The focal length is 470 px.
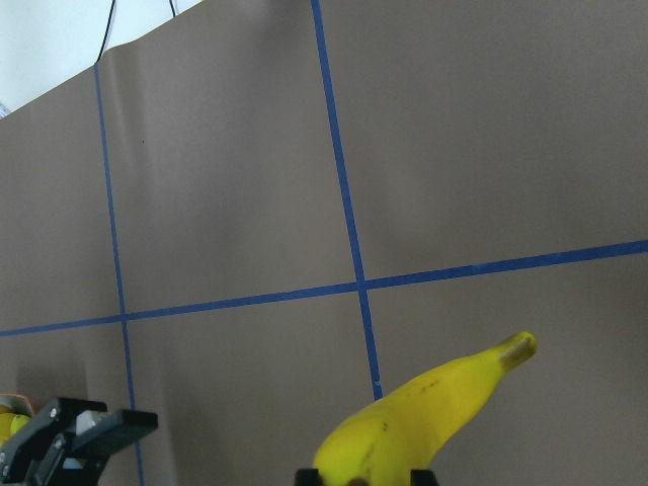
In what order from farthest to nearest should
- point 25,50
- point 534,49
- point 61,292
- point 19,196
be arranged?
point 25,50
point 19,196
point 61,292
point 534,49

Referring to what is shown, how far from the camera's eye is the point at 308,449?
1.761ft

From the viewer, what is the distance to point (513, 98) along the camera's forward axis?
1.394ft

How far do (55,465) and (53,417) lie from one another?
0.078 feet

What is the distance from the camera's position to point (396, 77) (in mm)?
482

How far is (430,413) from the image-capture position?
189 millimetres

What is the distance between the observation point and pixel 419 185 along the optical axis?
0.470m

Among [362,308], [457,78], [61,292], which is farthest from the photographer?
[61,292]

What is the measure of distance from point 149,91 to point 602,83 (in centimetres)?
56.5

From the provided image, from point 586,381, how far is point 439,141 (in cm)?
25.2

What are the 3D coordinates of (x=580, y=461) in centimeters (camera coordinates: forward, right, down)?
(39.9, 22.0, 18.9)

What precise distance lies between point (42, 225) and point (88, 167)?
161 millimetres

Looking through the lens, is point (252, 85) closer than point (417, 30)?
No

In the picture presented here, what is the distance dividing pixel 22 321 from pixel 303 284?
24.10 inches

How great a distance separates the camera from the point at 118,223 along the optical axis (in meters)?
0.707

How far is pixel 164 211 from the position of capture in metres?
0.655

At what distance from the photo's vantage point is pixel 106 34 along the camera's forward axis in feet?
2.917

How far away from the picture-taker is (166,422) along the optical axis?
25.86 inches

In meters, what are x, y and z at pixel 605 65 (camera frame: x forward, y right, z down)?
(0.389, 0.235, -0.147)

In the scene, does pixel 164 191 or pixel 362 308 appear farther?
pixel 164 191

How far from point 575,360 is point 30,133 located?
902 mm

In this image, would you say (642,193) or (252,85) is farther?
(252,85)

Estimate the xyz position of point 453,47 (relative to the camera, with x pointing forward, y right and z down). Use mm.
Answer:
(452, 125, -188)
